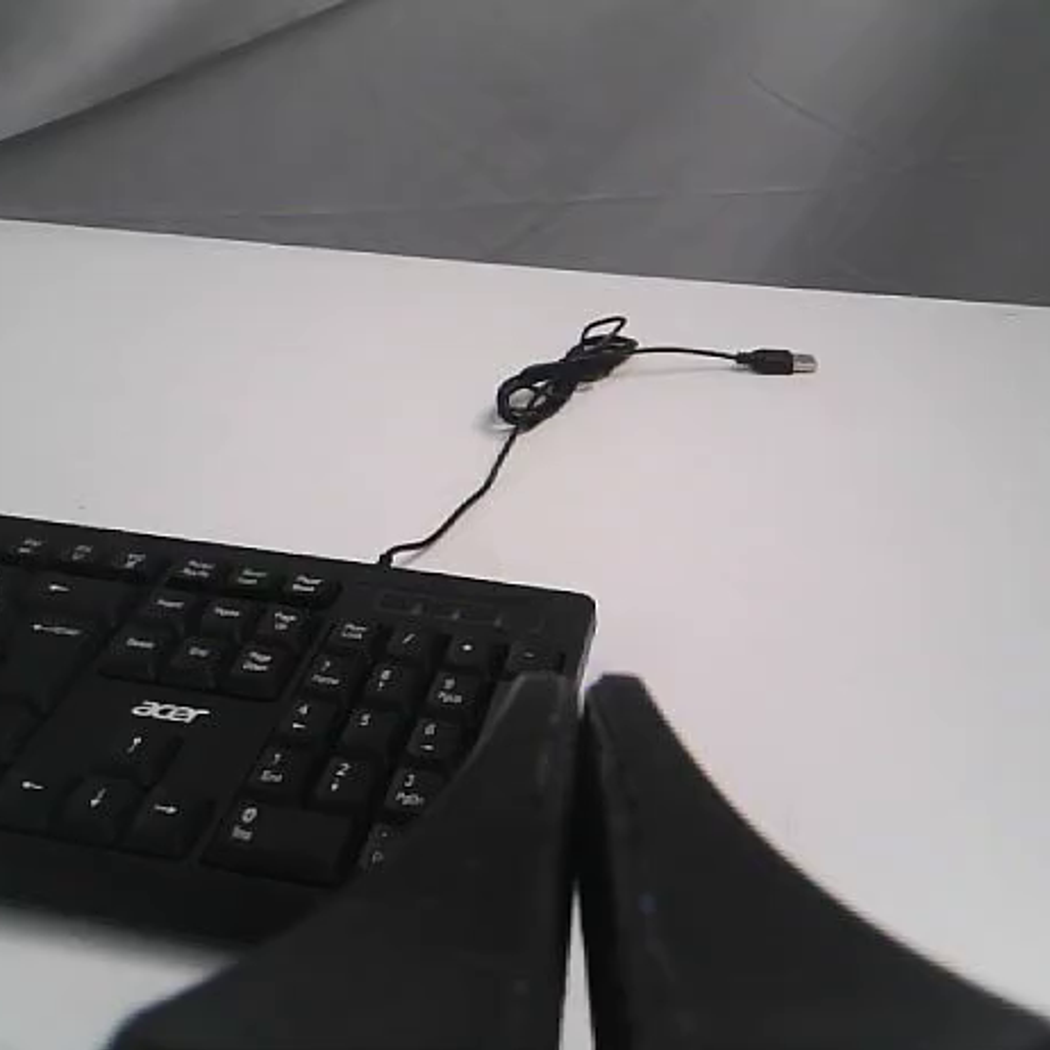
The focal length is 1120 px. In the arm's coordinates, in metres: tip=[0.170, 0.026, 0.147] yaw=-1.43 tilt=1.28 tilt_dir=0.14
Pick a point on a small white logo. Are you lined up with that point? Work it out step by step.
Small white logo: pixel (148, 710)
Spot straight below the gripper: below the image
Gap right in the image ≈ -0.109 m
Gap up in the image ≈ 0.133 m
Image right, in the arm's axes = (cos(yaw), sin(yaw)) = (cos(-1.43), sin(-1.43)) = (0.140, -0.990)
Image up, in the arm's axes = (-sin(yaw), cos(yaw)) = (0.990, 0.140)
Move = gap right × image right + gap up × image up = -0.109 × (0.140, -0.990) + 0.133 × (0.990, 0.140) = (0.116, 0.127) m
Target = tip + move = (0.170, 0.026) + (0.116, 0.127) = (0.286, 0.153) m
Distance to move = √(0.116² + 0.127²) = 0.172 m
Lined up (within 0.02 m)? 0.172 ≥ 0.02, so no
